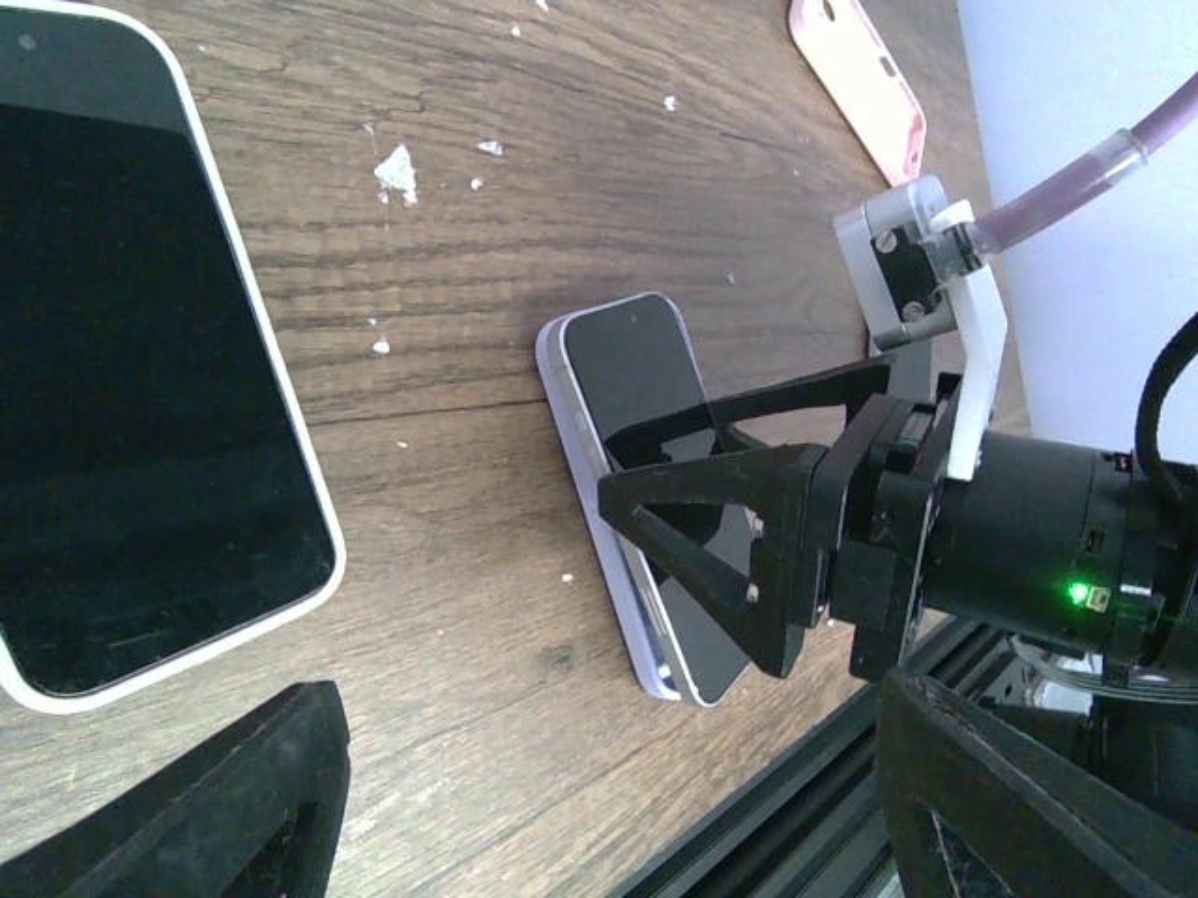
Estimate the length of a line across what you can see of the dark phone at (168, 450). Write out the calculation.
True span ≈ 14.2 cm
Endpoints: (168, 70), (168, 659)
Span in pixels = 659 - 70 = 589 px
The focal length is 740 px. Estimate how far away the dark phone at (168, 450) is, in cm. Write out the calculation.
Depth = focal length × true span / span in pixels = 740 × 14.2 / 589 = 17.8 cm
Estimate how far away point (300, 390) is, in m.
0.203
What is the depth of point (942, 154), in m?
0.581
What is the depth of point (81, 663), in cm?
15.3
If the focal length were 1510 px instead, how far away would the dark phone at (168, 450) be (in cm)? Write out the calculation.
Depth = focal length × true span / span in pixels = 1510 × 14.2 / 589 = 36.4 cm
